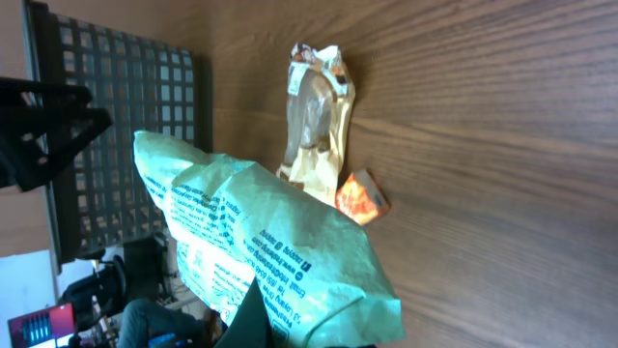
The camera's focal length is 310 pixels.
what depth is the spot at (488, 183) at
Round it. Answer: 0.26 m
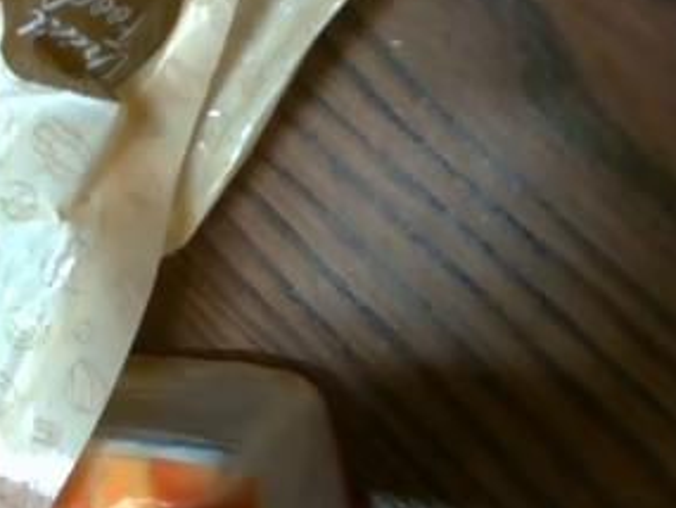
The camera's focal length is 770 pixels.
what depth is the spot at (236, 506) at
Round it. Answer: 0.08 m
